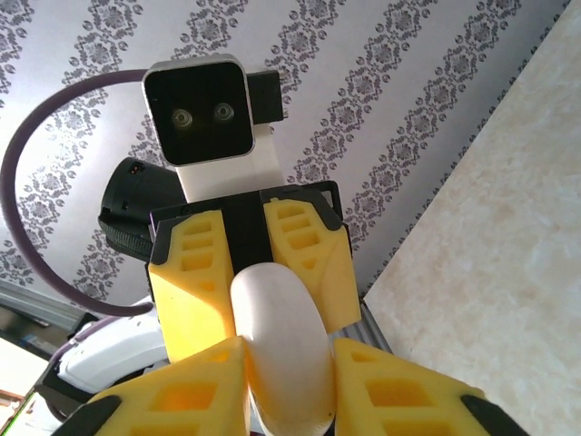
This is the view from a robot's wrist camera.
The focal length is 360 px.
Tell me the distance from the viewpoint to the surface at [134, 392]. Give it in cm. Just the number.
6.5

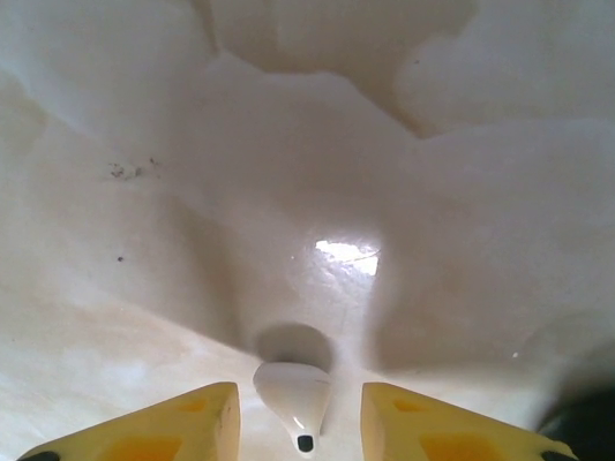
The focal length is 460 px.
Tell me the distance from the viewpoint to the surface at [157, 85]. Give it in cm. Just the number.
7.3

